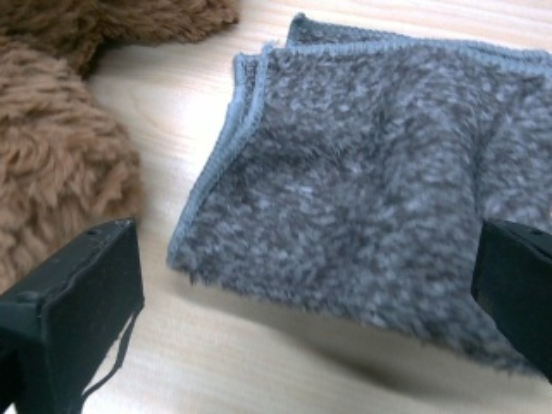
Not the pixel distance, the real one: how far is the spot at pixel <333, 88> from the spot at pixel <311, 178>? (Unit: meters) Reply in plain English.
The vector from the spot at pixel <333, 88> to the spot at pixel <311, 178> has a length of 0.05m.
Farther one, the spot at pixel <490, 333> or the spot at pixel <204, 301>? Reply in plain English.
Between the spot at pixel <490, 333> and the spot at pixel <204, 301>, the object deeper in the scene is the spot at pixel <204, 301>.
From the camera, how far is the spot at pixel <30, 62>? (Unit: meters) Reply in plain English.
Measured from the camera, the spot at pixel <30, 62> is 0.13m away.
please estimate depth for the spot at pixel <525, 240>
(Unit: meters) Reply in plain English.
From the viewpoint of this photo, the spot at pixel <525, 240> is 0.07m away.
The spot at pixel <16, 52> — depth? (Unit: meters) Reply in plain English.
Relative to the camera, the spot at pixel <16, 52> sits at a depth of 0.13m.
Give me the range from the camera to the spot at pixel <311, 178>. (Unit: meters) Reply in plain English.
Along the camera's viewing axis, the spot at pixel <311, 178> is 0.15m out.
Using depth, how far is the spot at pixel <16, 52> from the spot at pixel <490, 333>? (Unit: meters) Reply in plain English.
The real-world distance between the spot at pixel <16, 52> and the spot at pixel <490, 333> is approximately 0.18m.
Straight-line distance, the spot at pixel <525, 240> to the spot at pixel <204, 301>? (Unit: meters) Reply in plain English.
The distance of the spot at pixel <525, 240> from the spot at pixel <204, 301> is about 0.11m.
